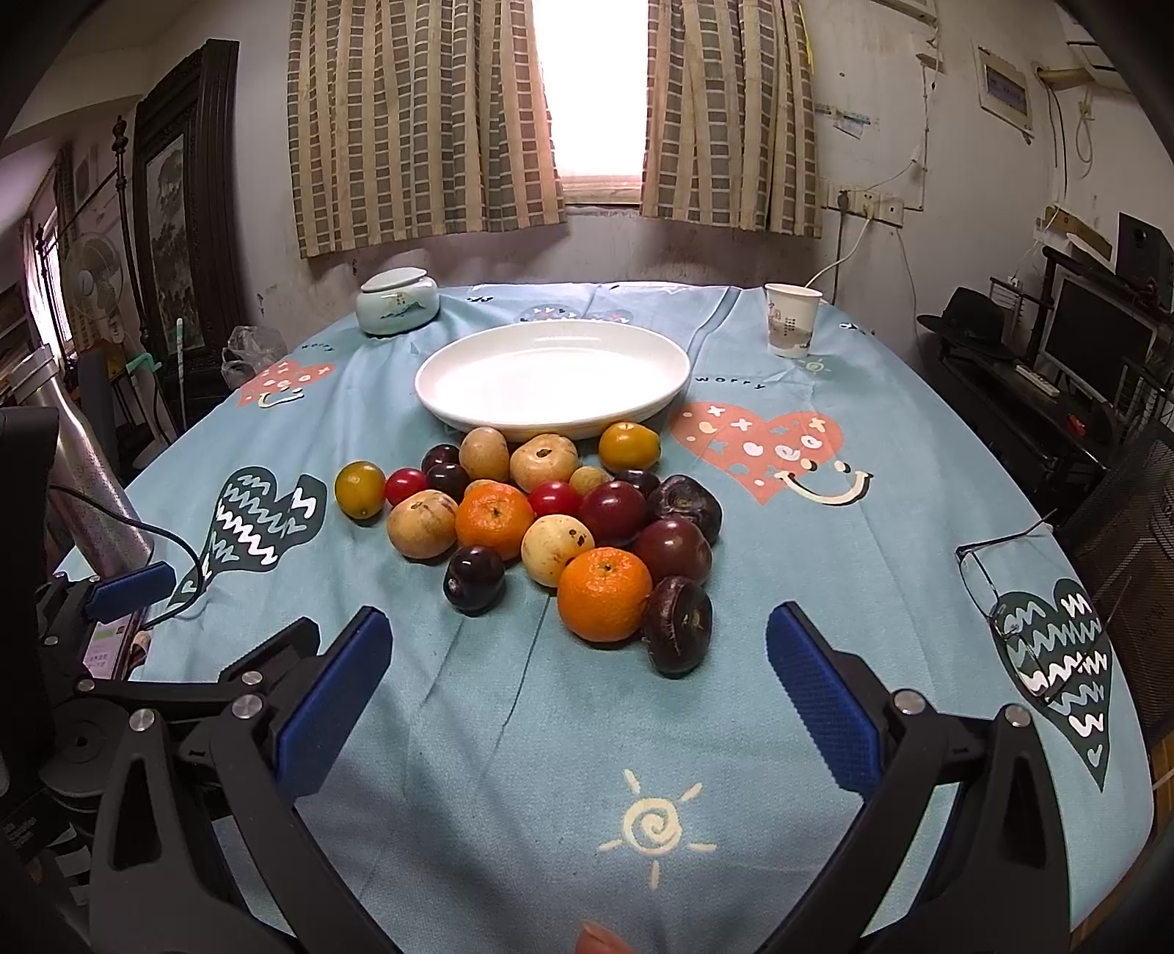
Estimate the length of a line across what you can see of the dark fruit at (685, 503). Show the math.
Real span ≈ 4.3 cm
Endpoints: (655, 490), (721, 520)
Apparent span = √((721 - 655)² + (520 - 490)²) = 72 px
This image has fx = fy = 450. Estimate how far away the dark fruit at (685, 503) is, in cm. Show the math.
Depth = focal length · real span / apparent span = 450 · 4.3 / 72 = 26.9 cm
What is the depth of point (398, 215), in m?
1.102
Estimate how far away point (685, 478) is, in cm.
27.6
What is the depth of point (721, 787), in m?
0.145
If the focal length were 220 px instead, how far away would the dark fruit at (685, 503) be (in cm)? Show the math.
Depth = focal length · real span / apparent span = 220 · 4.3 / 72 = 13.1 cm
